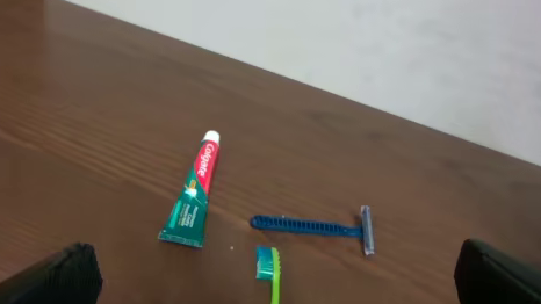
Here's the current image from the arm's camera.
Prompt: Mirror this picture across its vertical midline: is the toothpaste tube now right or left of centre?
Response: Right.

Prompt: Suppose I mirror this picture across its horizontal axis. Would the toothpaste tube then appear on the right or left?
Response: Left.

